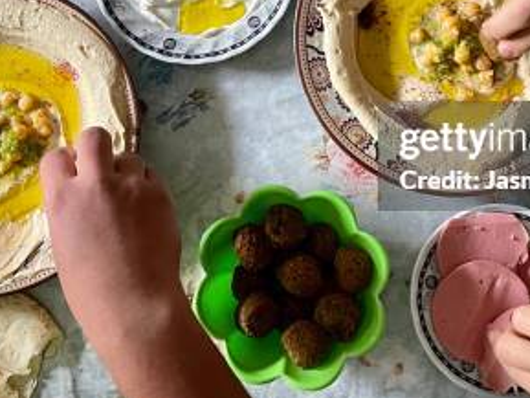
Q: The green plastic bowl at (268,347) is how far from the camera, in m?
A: 0.865 metres
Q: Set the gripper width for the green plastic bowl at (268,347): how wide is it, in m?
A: 0.140 metres
